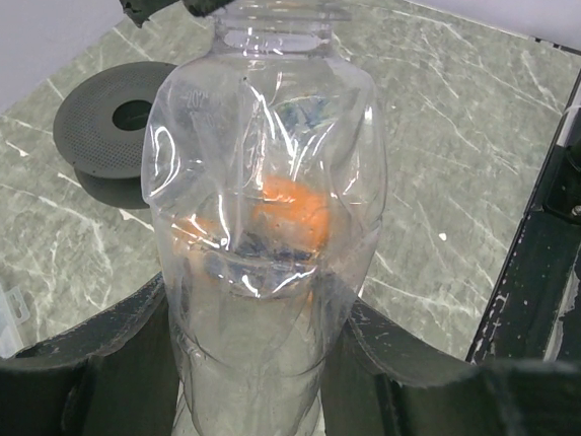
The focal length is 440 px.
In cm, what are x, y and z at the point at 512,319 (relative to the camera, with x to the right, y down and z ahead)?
(23.6, 10.9, 47.1)

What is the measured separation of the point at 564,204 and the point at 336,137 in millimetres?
561

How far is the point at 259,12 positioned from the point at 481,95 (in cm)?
66.1

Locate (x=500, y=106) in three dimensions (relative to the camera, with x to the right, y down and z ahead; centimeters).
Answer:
(30.4, -16.1, 64.6)

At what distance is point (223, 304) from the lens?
0.09m

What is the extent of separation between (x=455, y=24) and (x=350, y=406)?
80.7 centimetres

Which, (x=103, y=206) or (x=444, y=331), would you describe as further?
(x=103, y=206)

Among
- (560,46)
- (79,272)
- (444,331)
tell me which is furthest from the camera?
(560,46)

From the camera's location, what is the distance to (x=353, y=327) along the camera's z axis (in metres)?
0.09

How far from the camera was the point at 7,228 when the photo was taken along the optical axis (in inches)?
20.74

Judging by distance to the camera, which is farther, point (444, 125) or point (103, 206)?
point (444, 125)

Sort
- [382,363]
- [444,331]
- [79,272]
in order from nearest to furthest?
[382,363]
[444,331]
[79,272]

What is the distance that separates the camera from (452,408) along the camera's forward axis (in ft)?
0.15

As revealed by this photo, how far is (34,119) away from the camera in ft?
2.06

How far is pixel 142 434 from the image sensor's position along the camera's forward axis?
0.286ft

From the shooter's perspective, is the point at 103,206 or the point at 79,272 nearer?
the point at 79,272

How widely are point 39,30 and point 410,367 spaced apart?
755 millimetres

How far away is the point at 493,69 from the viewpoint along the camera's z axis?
0.69 meters

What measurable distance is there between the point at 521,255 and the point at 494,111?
0.776ft

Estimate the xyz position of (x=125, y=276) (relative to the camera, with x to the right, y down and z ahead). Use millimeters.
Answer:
(-190, 67, 494)

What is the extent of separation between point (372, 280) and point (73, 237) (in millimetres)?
360

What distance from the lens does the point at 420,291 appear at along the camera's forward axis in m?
0.49

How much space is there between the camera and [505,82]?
2.208 feet
